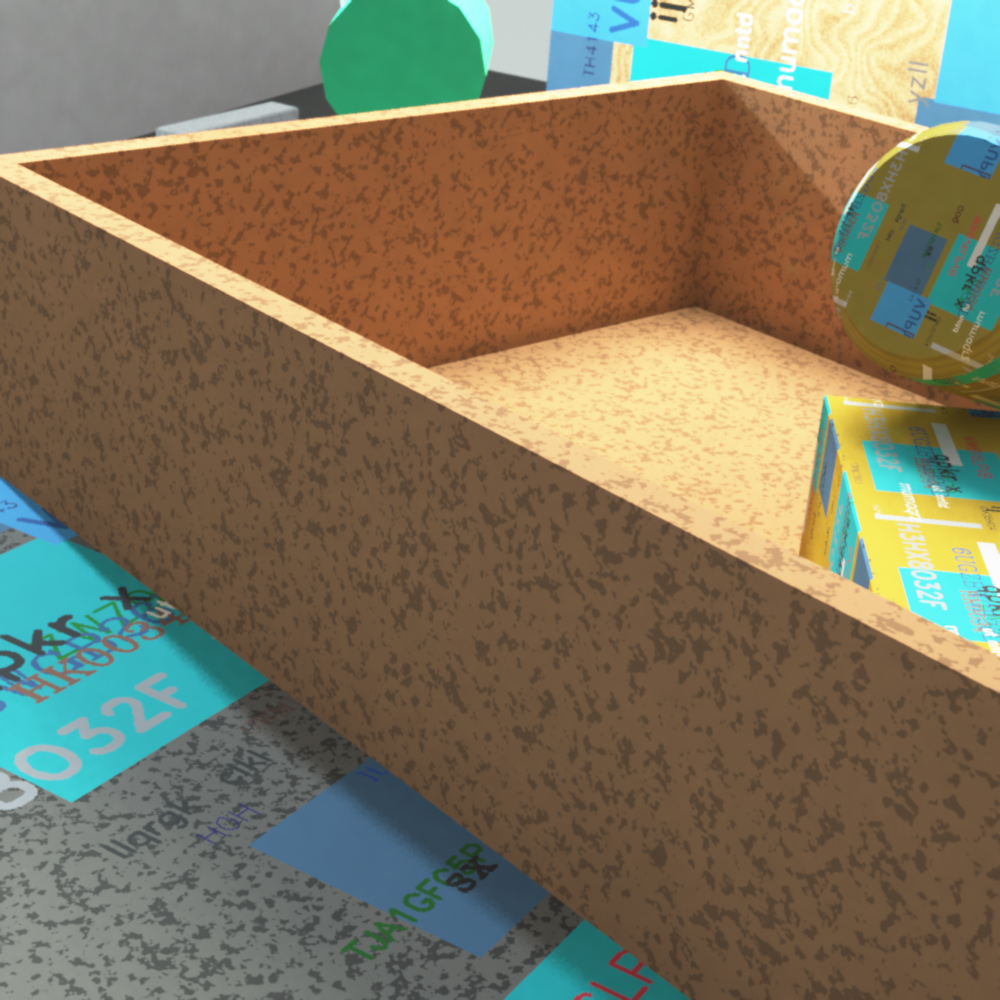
- Tell me if the surface at (379, 642) is beyond 10 inches from the camera. Write 1 for yes and 0 for no.
- 1
- From where the camera is, is the surface at (643, 284) the more distant one compared to the surface at (336, 414)? Write 1 for yes and 0 for no.
- 1
- Farther one, the surface at (672, 753) or the surface at (333, 442)? Reply in plain English.
- The surface at (333, 442) is the farther one.
- What's the camera's distance to the surface at (854, 668)? Reply in plain English.
- Approximately 14.7 inches.
- How far back from the lens is the surface at (146, 745)? Reply in plain English.
- It's 20.6 inches away.
